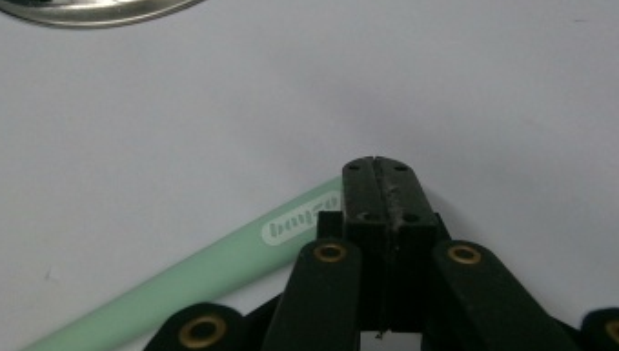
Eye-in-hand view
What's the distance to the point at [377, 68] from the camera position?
14.0 centimeters.

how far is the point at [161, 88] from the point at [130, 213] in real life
4.8 centimeters.

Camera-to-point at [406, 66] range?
13.9 centimeters.

